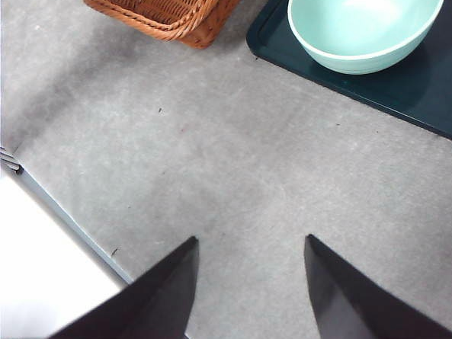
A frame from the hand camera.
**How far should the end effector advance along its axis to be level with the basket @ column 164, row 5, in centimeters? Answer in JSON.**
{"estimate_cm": 36.4}

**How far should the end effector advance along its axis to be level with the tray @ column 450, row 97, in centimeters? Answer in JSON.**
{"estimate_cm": 17.8}

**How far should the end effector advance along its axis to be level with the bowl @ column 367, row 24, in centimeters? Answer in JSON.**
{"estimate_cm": 25.0}

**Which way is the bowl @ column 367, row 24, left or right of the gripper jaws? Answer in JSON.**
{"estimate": "right"}

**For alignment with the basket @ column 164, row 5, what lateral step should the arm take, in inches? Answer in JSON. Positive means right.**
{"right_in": -4.2}

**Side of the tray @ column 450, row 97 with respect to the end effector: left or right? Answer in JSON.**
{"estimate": "right"}

